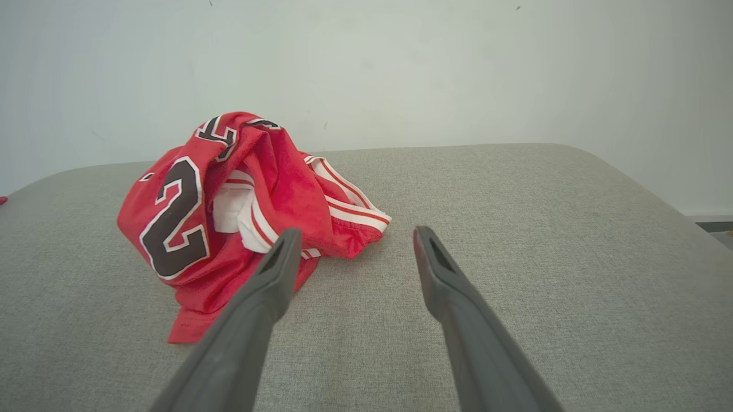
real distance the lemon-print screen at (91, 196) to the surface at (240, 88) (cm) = lemon-print screen not visible
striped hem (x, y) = (355, 217)
